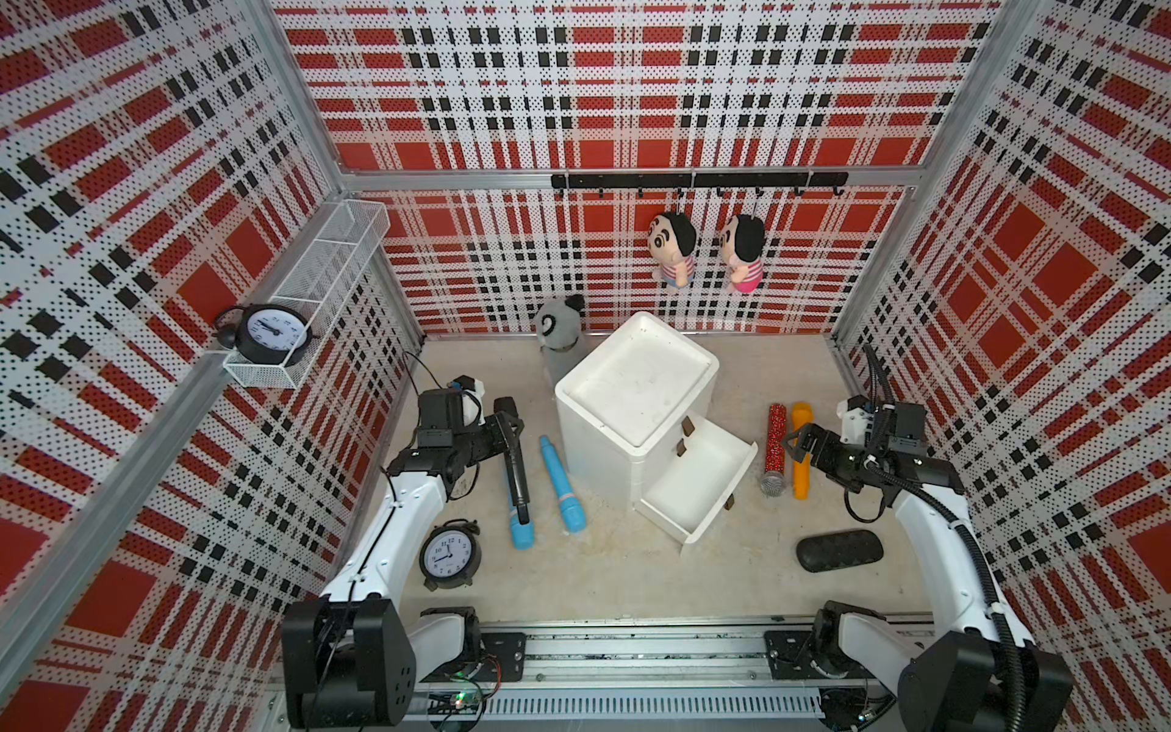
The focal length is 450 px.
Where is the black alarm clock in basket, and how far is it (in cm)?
(274, 334), 65.2 cm
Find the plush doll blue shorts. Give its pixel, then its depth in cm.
(672, 236), 92.9 cm
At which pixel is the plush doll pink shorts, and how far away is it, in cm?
(743, 239), 95.6 cm
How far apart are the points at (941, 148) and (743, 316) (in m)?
0.550
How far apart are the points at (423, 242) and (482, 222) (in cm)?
15.9
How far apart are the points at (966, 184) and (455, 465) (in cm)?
103.0
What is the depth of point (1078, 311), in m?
0.638
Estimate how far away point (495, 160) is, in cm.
90.2
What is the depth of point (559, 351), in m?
1.053
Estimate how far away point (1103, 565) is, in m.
0.610
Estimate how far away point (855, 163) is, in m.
0.915
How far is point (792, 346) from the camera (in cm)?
123.4
